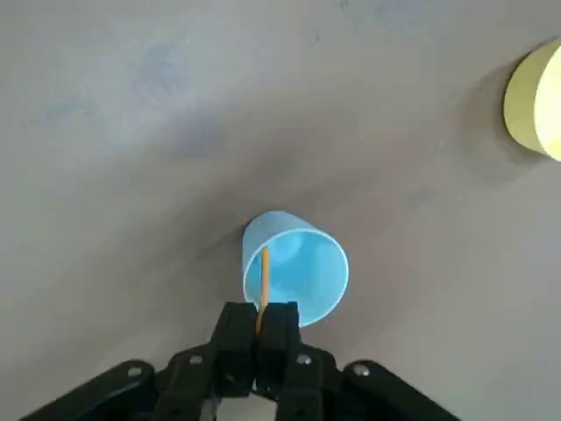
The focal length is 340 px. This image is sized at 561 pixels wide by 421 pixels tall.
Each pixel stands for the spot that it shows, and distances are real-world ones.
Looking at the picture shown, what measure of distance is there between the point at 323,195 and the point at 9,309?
27.9cm

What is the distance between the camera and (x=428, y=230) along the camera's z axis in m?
0.348

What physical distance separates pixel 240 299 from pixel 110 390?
0.234 meters

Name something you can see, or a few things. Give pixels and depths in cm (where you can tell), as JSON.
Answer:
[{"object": "brush", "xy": [265, 279]}, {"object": "cup", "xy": [307, 264], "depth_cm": 29.4}]

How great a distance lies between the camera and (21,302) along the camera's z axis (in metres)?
0.274

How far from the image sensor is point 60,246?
0.884 feet

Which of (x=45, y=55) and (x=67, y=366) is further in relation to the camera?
(x=67, y=366)

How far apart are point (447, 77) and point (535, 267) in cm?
25.8

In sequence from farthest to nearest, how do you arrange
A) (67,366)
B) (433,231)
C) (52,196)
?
(433,231) > (67,366) > (52,196)

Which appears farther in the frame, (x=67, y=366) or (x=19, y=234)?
(x=67, y=366)

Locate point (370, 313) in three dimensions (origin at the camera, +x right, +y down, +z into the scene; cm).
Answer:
(9.3, 10.6, 36.1)

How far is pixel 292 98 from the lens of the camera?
0.280m

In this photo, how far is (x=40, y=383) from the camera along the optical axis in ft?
0.976

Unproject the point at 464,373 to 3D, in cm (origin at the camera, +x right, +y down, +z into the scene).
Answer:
(22.8, 20.0, 42.3)

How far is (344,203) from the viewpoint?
318mm

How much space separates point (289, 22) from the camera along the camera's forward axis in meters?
0.264

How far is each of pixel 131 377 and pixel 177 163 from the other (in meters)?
0.204

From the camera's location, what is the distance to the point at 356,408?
96mm
